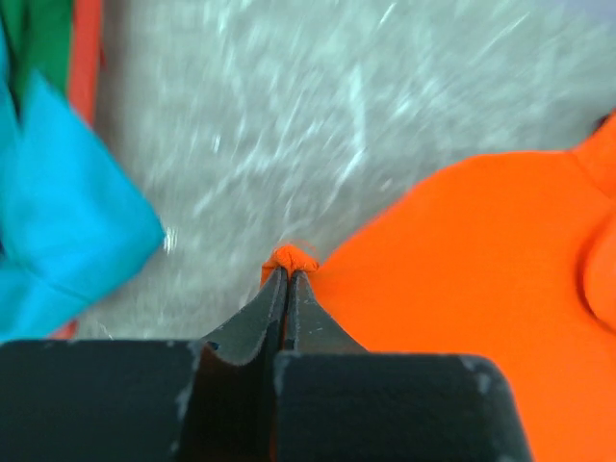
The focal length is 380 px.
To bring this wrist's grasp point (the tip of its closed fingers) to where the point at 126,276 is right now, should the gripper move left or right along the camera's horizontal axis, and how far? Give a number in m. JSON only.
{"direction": "left", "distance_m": 0.102}

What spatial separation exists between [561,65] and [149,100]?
0.54m

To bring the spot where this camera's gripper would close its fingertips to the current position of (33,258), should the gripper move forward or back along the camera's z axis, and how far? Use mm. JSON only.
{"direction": "forward", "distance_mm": 71}

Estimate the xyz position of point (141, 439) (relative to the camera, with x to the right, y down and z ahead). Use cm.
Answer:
(-1.3, 1.6, 2.9)

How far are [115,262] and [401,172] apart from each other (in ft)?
0.96

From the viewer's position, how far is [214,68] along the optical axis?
343 mm

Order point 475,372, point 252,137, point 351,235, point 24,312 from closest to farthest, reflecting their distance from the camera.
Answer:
point 475,372 < point 24,312 < point 252,137 < point 351,235

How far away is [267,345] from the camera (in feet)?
0.26

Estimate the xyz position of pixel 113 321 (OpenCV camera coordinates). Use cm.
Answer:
(-15.2, 7.0, 29.4)

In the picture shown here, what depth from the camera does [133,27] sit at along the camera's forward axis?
1.055 feet

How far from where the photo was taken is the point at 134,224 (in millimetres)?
229

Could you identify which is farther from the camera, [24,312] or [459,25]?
[459,25]

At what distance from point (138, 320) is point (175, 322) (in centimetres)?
2.9

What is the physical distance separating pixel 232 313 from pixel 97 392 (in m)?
0.30

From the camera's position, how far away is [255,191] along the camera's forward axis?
34.5 centimetres

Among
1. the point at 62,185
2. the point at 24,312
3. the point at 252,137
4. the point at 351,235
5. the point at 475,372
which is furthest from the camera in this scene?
the point at 351,235

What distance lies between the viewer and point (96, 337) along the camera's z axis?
29.0 centimetres

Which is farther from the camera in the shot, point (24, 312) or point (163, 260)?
point (163, 260)

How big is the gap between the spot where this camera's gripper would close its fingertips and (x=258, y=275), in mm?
194

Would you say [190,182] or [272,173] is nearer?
[190,182]

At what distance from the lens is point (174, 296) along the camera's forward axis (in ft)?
1.02

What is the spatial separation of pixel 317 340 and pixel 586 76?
2.127ft

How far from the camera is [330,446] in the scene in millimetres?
29

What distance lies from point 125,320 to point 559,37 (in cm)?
64.1

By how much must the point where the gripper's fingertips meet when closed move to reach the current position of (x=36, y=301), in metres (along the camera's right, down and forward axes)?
(-0.138, 0.019, 0.049)

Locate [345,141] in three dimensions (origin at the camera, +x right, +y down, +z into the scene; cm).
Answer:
(3.9, -9.4, 38.3)

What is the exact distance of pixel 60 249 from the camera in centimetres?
21.8
